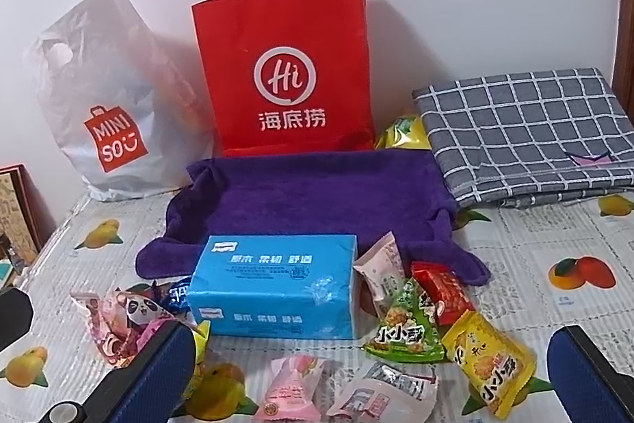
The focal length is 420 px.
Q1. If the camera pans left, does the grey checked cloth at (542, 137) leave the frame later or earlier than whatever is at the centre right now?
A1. earlier

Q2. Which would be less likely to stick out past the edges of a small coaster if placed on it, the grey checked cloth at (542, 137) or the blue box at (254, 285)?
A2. the blue box

